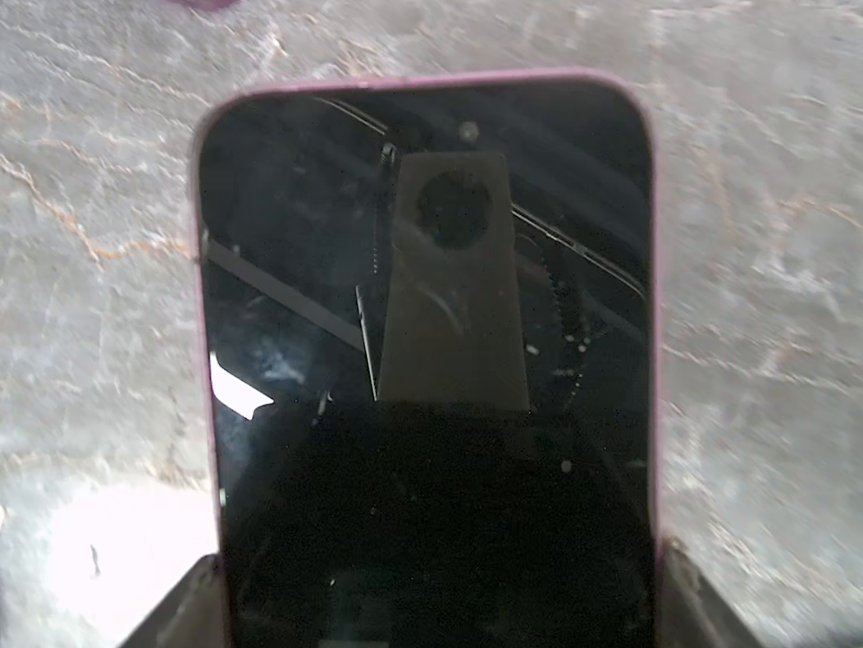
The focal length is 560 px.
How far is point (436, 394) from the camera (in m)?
0.088
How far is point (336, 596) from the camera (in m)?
0.089
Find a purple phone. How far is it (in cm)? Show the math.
Pixel: (425, 224)
Endpoints: (213, 438), (652, 425)
Size in the image = sqrt((652 - 213)^2 + (438 - 425)^2) = 439 px
Actual size ≈ 7.0 cm
Depth = focal length * actual size / size in the image = 560 * 7.0 / 439 = 8.9 cm
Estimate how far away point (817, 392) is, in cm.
19.0
